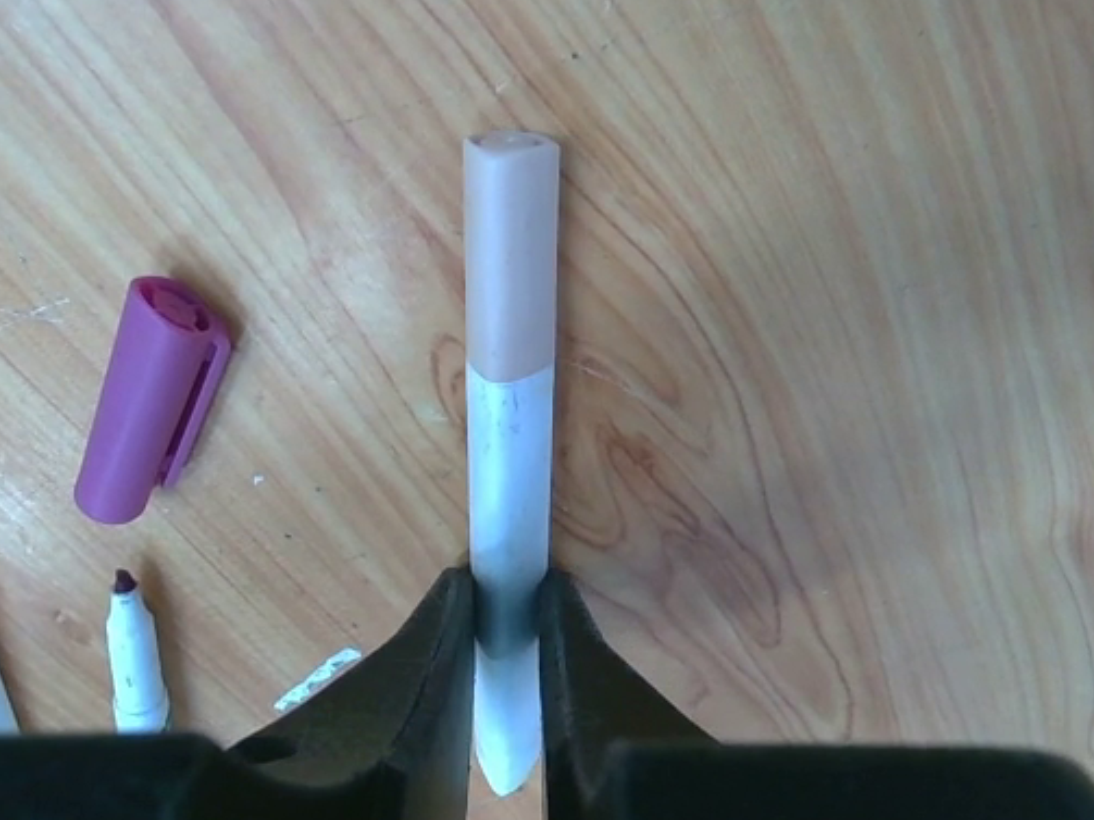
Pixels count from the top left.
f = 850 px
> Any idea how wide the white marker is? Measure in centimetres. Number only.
1.2
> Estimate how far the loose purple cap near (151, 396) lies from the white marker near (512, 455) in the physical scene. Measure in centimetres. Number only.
5.2
